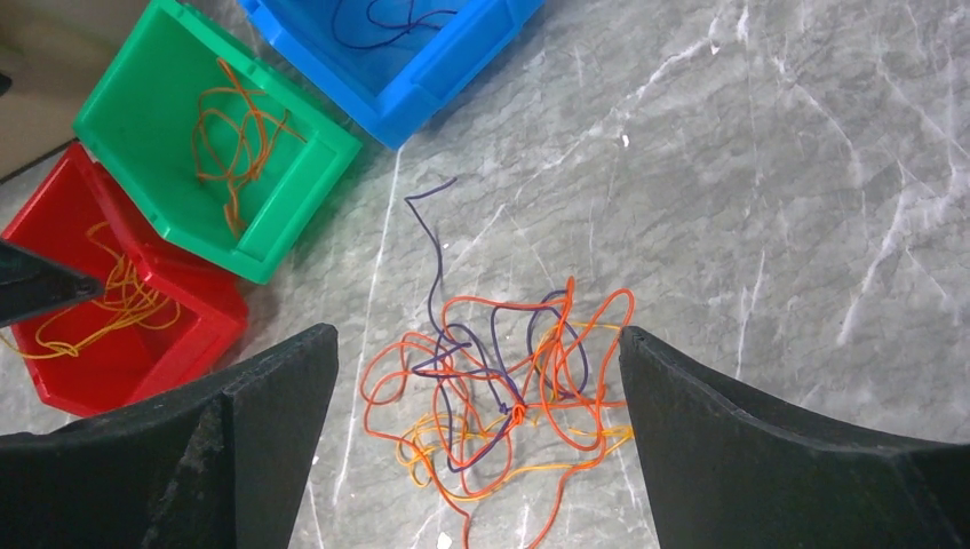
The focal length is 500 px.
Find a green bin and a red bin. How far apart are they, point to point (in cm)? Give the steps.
Green bin: at (140, 113), depth ≈ 37.4 cm
Red bin: at (173, 349), depth ≈ 33.7 cm
Difference across the image ≈ 18.1 cm
Depth difference = 37.4 - 33.7 = 3.7 cm
Straight-line distance = sqrt(difference across the image^2 + depth difference^2) = sqrt(18.1^2 + 3.7^2) = 18.5 cm
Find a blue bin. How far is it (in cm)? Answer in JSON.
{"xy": [392, 82], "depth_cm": 29.2}
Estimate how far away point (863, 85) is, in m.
0.258
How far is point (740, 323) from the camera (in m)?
0.261
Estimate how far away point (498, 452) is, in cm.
29.4
